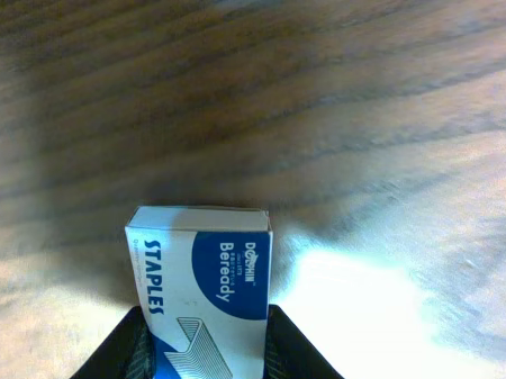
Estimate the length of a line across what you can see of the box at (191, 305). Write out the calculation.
Real size: about 2.7 cm
Endpoints: (141, 305), (267, 305)
Size in the image = 267 - 141 = 126 px
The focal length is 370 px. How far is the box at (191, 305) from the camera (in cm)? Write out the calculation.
Depth = focal length * real size / size in the image = 370 * 2.7 / 126 = 7.9 cm
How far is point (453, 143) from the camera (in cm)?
8.2
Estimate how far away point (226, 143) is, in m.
0.085
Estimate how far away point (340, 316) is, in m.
0.102
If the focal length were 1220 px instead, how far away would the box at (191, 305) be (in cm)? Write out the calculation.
Depth = focal length * real size / size in the image = 1220 * 2.7 / 126 = 26.1 cm
